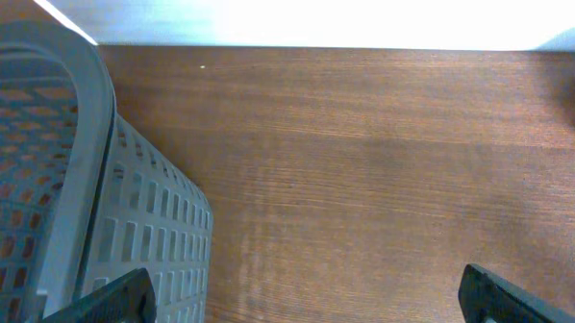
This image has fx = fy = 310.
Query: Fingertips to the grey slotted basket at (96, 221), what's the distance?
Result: I'd put it at 137 millimetres.
